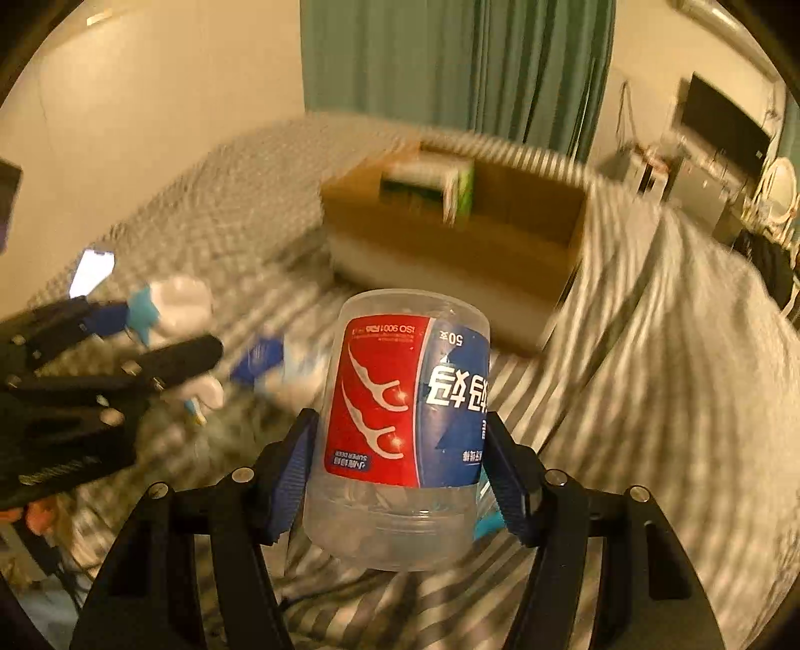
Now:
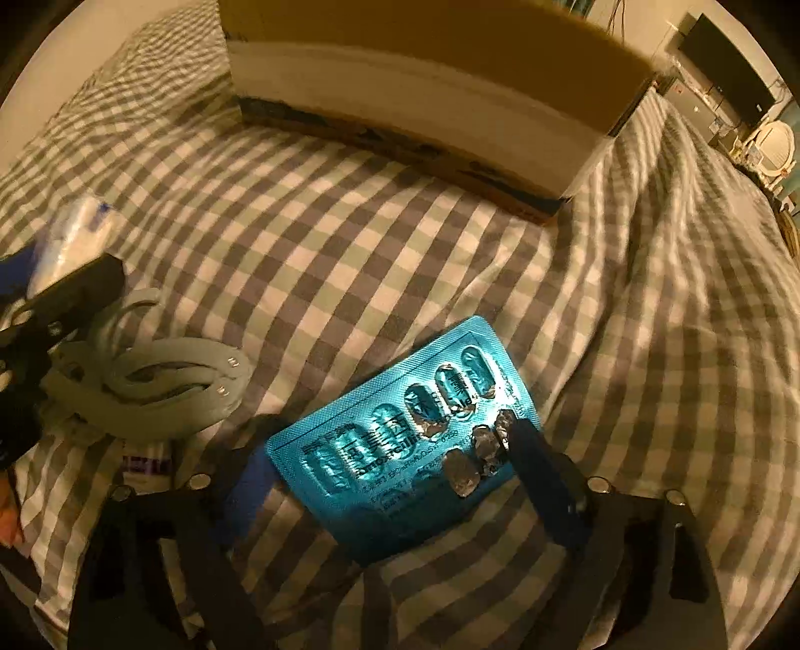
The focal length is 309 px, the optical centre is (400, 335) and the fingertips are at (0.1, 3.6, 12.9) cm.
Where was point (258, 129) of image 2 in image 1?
[348, 287]
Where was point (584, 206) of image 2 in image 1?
[557, 344]
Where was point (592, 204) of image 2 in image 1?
[565, 341]
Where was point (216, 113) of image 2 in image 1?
[315, 268]
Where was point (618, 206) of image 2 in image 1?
[585, 337]
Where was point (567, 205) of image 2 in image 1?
[543, 348]
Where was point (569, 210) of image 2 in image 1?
[546, 349]
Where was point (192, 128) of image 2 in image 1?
[300, 278]
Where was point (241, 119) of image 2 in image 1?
[335, 276]
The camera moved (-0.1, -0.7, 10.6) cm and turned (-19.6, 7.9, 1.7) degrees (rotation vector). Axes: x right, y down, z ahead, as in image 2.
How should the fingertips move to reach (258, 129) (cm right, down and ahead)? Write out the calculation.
In image 1: (348, 287)
Lens distortion: too large to triangulate
Estimated depth ≈ 14.3 cm
Right of the camera ≈ -8.7 cm
Down from the camera ≈ -12.6 cm
From the fingertips = (right, down, depth) - fingertips = (-8.7, -12.6, 14.3) - (0.1, 3.6, 12.9) = (-8.8, -16.2, 1.4) cm
Between the fingers? no
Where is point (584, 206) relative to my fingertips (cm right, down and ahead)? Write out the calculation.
In image 1: (557, 344)
Lens distortion: too large to triangulate
Estimated depth ≈ 13.7 cm
Right of the camera ≈ 10.1 cm
Down from the camera ≈ -7.1 cm
From the fingertips = (right, down, depth) - fingertips = (10.1, -7.1, 13.7) - (0.1, 3.6, 12.9) = (10.0, -10.7, 0.8) cm
Between the fingers? no
